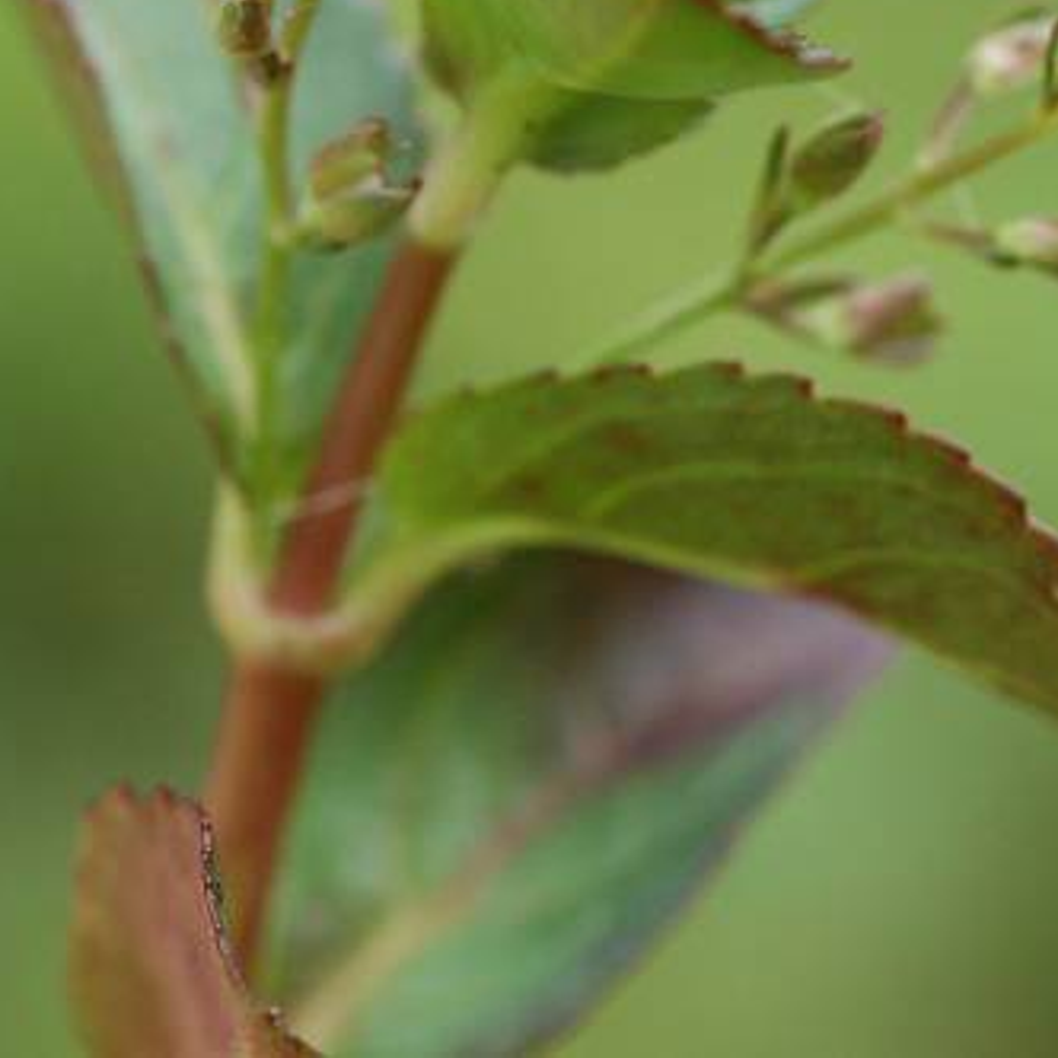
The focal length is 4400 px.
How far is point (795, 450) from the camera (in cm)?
14.5
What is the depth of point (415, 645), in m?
0.179
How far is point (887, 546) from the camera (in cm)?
14.7
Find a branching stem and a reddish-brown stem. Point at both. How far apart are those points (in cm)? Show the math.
Branching stem: at (278, 138), depth ≈ 14.4 cm
Reddish-brown stem: at (310, 587), depth ≈ 15.6 cm
Offset in the image plane ≈ 1.6 cm
Depth offset = 15.6 - 14.4 = 1.2 cm
Straight-line distance = √(offset in the image plane² + depth offset²) = √(1.6² + 1.2²) = 2.0 cm
